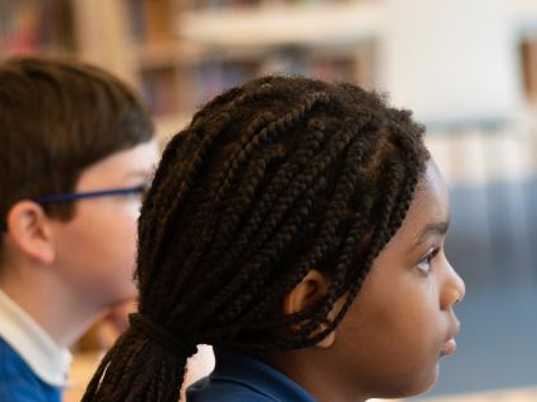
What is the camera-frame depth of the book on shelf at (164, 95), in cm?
734.8
